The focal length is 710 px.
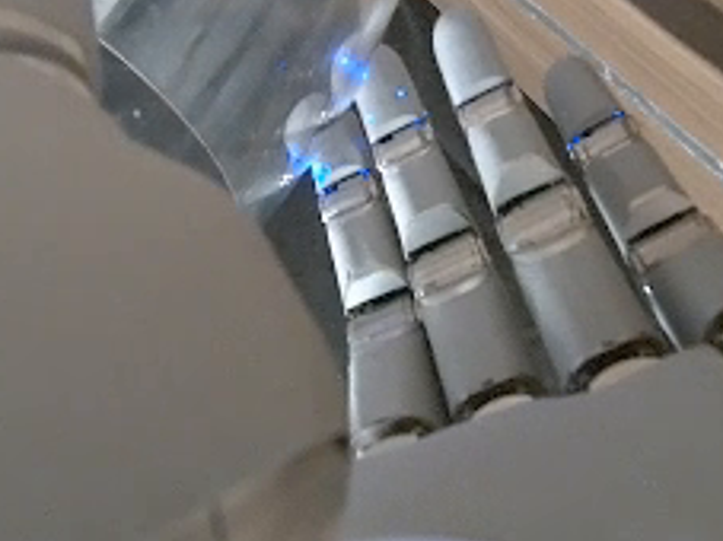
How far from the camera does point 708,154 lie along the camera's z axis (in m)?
0.244

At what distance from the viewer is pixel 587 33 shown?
258 millimetres

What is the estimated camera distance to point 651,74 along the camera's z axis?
0.225 m

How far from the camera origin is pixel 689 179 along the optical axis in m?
0.296
